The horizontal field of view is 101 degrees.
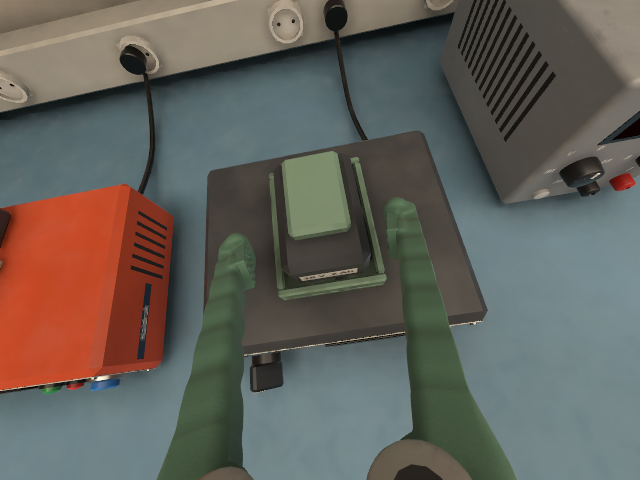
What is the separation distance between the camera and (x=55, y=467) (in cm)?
26.2

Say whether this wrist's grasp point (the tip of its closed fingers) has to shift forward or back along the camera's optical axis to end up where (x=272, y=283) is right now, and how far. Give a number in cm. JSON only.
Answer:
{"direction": "forward", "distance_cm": 4.0}

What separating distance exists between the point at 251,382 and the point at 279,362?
27mm

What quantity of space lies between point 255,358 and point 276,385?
0.097 ft

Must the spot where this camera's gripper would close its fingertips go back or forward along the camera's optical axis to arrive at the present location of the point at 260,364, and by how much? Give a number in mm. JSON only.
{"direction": "forward", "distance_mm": 48}

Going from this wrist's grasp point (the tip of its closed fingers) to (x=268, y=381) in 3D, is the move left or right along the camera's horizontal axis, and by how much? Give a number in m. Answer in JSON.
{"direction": "left", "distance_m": 0.042}

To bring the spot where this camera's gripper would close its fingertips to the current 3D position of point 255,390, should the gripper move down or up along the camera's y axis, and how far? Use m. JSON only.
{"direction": "down", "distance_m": 0.128}

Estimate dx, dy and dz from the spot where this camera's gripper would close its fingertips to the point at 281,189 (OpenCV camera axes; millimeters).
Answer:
(-26, -32, 16)

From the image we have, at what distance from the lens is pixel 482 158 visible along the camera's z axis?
1.023ft

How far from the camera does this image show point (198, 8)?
348 mm

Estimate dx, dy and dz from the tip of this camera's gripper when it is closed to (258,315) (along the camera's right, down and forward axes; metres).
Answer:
(-0.046, 0.064, 0.033)

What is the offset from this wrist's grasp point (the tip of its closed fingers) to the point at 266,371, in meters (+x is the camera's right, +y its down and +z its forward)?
(-0.044, 0.118, 0.052)

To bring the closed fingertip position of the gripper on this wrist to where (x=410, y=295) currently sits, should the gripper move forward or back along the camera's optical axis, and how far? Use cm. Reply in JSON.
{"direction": "back", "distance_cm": 8.7}

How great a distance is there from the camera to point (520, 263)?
0.277 meters

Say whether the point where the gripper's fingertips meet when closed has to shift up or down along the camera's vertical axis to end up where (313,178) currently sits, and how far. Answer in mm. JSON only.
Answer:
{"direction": "up", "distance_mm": 36}

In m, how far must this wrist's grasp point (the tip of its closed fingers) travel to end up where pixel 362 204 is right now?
0.057

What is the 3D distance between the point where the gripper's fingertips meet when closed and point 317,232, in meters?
0.009

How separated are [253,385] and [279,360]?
0.091 feet

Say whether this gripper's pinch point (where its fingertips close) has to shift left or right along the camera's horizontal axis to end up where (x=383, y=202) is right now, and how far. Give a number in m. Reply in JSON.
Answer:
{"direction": "right", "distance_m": 0.057}

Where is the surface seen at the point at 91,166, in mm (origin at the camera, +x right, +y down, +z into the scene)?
(-351, -113, 403)
